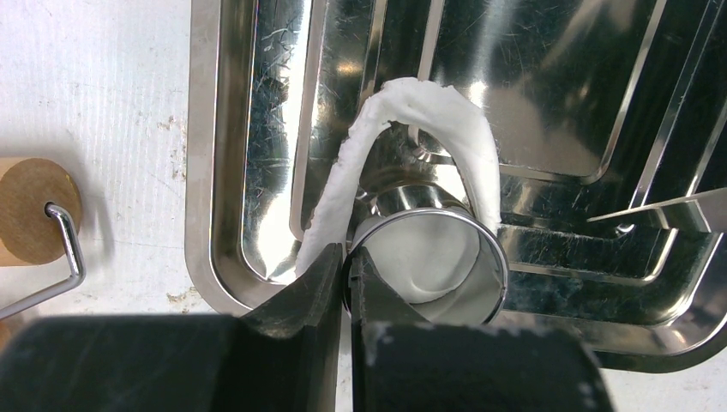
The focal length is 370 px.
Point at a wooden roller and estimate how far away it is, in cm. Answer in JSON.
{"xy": [36, 184], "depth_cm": 13.3}
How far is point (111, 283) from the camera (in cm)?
16.9
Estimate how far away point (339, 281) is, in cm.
11.8
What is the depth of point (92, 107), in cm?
14.6
